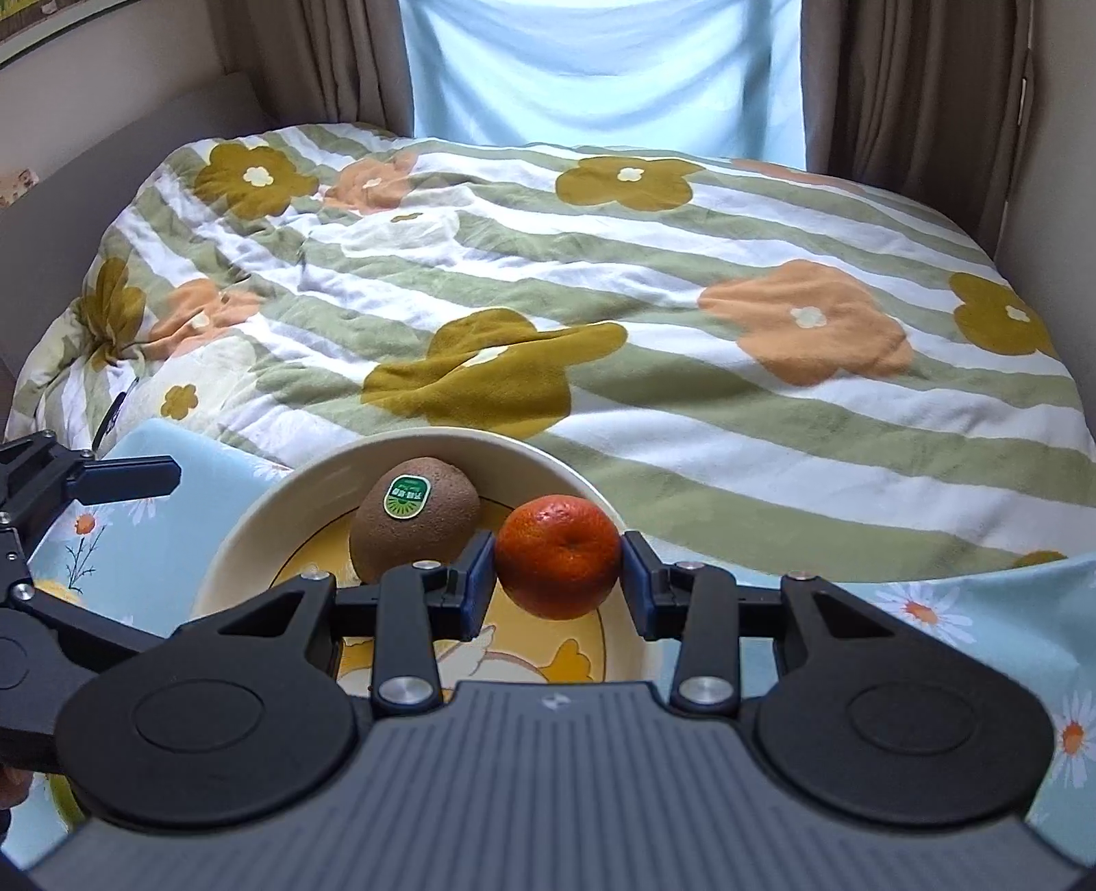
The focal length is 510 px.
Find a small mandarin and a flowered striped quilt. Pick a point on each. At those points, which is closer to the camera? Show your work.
Small mandarin: at (559, 556), depth ≈ 12.6 cm
Flowered striped quilt: at (617, 309), depth ≈ 64.3 cm
Comparison: 12.6 < 64.3
Answer: small mandarin
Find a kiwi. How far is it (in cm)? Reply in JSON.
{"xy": [415, 518], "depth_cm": 19.8}
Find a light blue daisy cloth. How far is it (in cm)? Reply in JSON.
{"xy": [960, 617], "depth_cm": 18.2}
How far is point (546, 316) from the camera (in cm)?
65.2
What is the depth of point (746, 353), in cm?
54.2
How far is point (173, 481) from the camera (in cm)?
18.7
